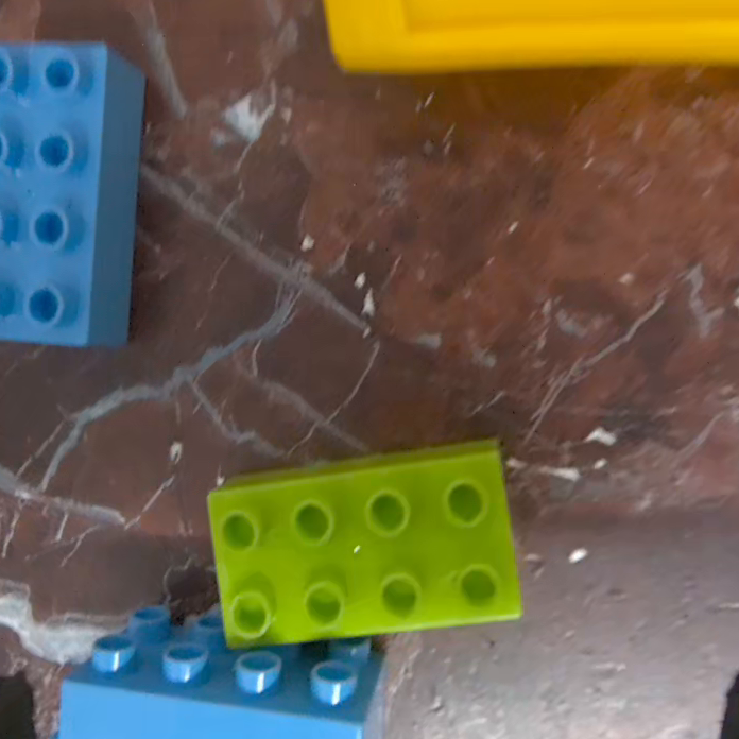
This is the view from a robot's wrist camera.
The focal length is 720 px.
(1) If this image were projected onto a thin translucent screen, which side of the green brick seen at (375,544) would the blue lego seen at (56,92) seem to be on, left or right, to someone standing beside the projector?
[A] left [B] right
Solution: A
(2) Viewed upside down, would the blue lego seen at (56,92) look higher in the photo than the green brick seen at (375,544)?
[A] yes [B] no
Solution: B
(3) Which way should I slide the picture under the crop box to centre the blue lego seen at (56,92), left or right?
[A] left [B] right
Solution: B
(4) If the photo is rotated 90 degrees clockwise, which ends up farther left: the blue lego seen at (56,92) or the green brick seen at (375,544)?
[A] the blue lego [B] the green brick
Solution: B
